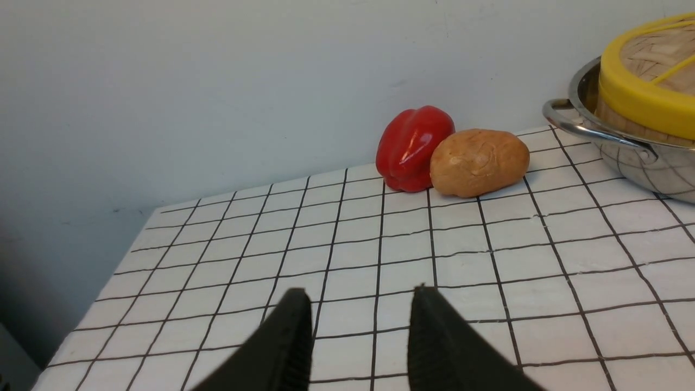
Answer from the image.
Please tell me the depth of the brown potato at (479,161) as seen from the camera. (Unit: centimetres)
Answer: 44.2 centimetres
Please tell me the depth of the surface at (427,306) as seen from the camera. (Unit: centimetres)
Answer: 10.2 centimetres
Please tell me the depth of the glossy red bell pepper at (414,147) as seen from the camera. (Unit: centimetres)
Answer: 48.1 centimetres
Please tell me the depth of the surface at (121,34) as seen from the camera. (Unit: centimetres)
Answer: 52.9 centimetres
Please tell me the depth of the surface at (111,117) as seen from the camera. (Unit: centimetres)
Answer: 57.8 centimetres
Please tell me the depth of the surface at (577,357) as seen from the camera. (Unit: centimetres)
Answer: 30.0 centimetres
